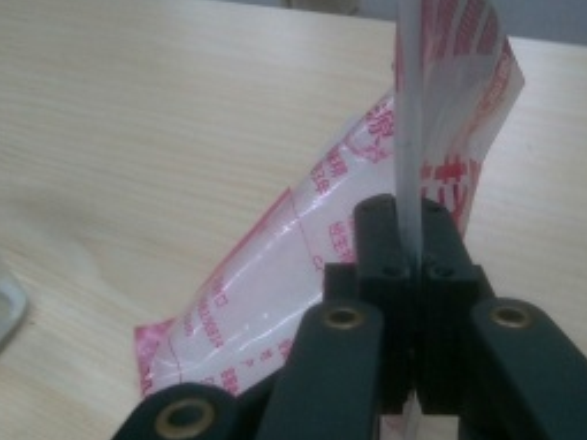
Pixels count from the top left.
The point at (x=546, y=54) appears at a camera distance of 39.0 cm.
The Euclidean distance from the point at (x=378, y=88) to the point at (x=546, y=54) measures 15.1 cm.
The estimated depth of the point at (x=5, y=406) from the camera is 21.2 cm.
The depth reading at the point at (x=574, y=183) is 26.9 cm.
